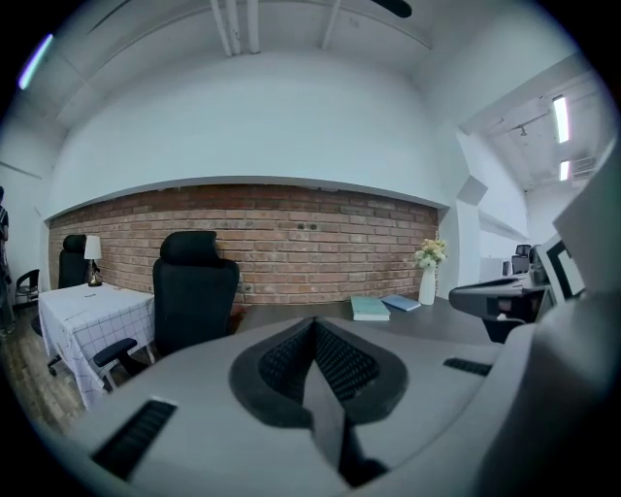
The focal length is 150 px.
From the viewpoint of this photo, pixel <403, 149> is 78.5 cm away.
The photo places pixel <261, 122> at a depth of 63.2 cm.
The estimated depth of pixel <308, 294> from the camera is 80.4 cm.
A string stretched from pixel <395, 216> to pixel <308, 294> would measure 77.1 cm.
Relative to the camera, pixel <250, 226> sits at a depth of 75.9 cm.
